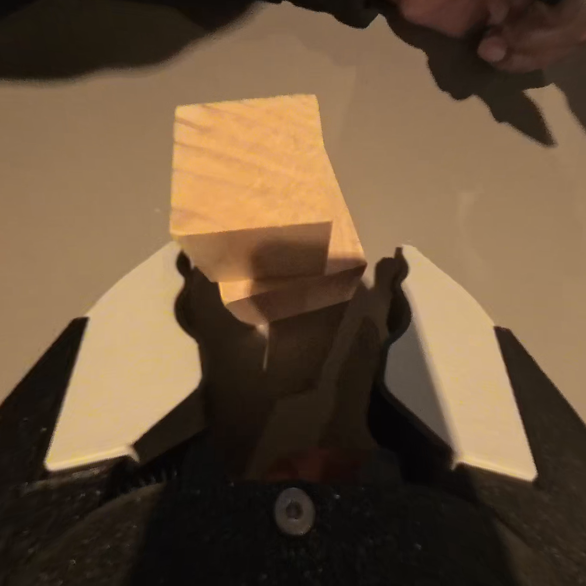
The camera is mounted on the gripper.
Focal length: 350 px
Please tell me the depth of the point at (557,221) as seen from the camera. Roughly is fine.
0.17 m
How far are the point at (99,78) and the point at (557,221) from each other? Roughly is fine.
0.27 m
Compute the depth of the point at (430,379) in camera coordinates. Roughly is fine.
0.07 m
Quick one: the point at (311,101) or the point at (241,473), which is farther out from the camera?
The point at (241,473)
